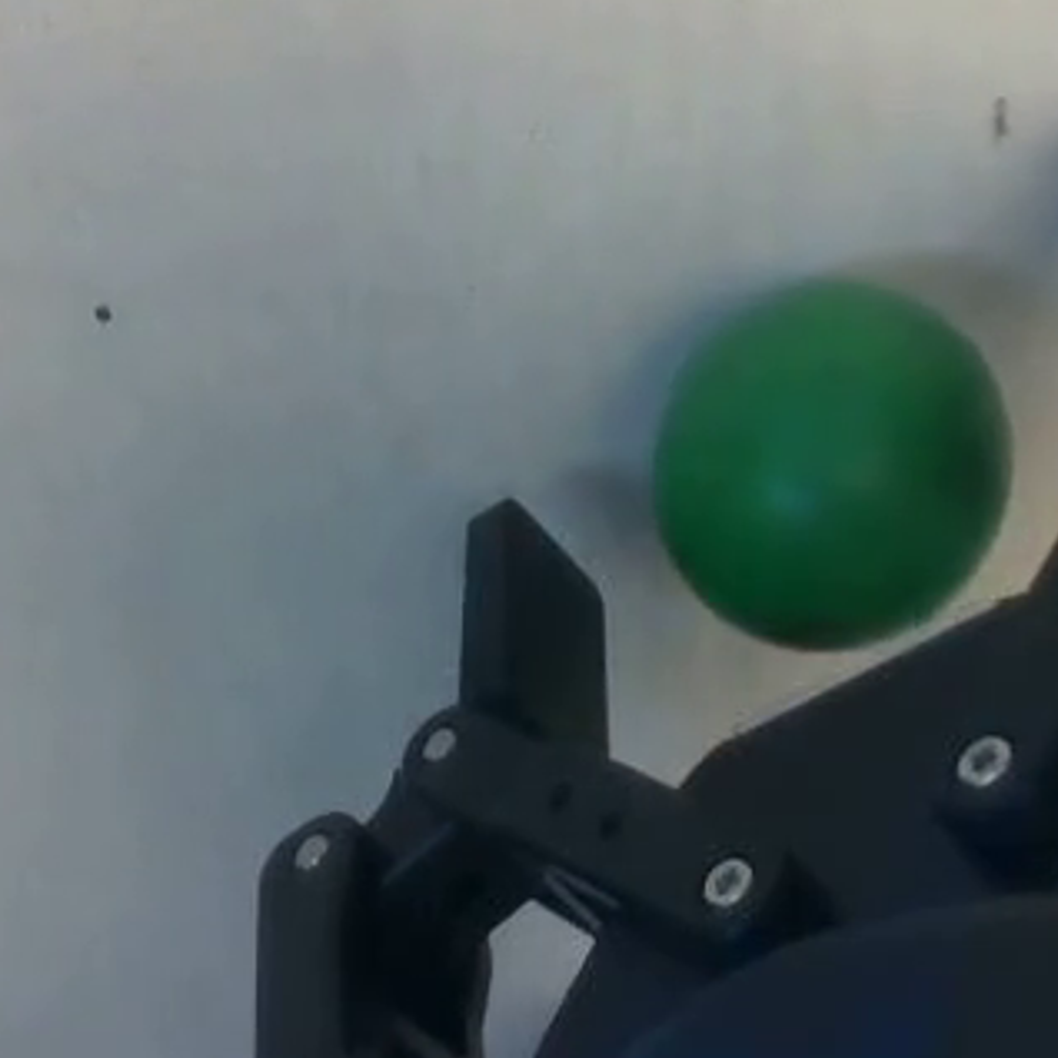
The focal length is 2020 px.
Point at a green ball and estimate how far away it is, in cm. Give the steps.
Location: (836, 434)
Opposite edges: (833, 284), (833, 647)
Size in pixels = 647 − 284 = 363 px
Physical size ≈ 4.3 cm
Distance = focal length × physical size ÷ size in pixels = 2020 × 4.3 ÷ 363 = 23.9 cm
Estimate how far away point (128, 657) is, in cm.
29.6
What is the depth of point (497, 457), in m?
0.27
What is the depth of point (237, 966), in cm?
33.8
